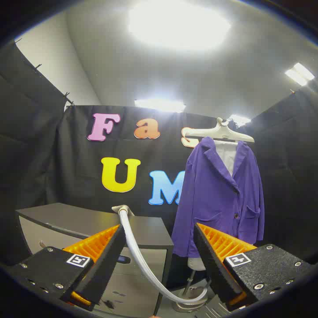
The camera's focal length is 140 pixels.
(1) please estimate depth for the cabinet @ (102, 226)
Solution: approximately 390 millimeters
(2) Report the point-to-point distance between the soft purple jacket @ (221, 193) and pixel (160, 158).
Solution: approximately 697 millimeters
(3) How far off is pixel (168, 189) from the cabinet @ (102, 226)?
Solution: approximately 748 millimeters
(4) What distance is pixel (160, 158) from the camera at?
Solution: approximately 1164 millimeters
